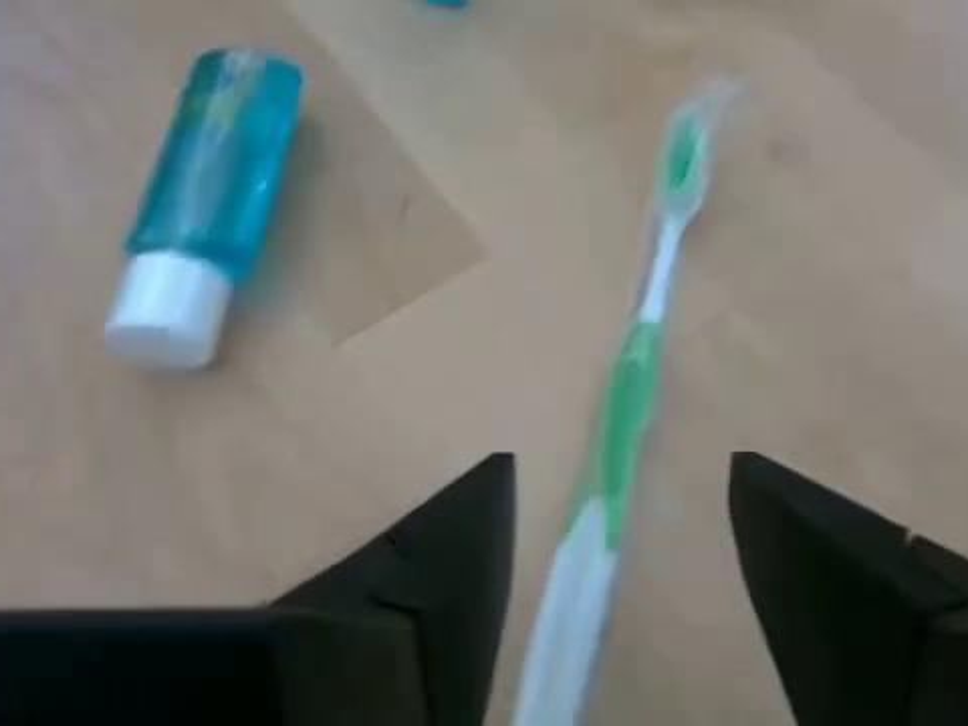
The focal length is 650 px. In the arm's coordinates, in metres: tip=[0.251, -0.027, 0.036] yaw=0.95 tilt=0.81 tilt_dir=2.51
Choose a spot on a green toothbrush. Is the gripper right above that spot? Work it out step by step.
Green toothbrush: pixel (622, 394)
Where the gripper would land: (603, 531)
Offset right in the image ≈ 0.006 m
Offset up in the image ≈ 0.035 m
Image right, in the arm's axes = (cos(yaw), sin(yaw)) = (cos(0.95), sin(0.95)) = (0.582, 0.813)
Image up, in the arm's axes = (-sin(yaw), cos(yaw)) = (-0.813, 0.582)
Move = offset right × image right + offset up × image up = 0.006 × (0.582, 0.813) + 0.035 × (-0.813, 0.582) = (-0.025, 0.025) m
New position = tip + move = (0.251, -0.027) + (-0.025, 0.025) = (0.226, -0.002) m
Distance to move = √((-0.025)² + 0.025²) = 0.035 m
Lined up (within 0.02 m)? 0.035 ≥ 0.02, so no
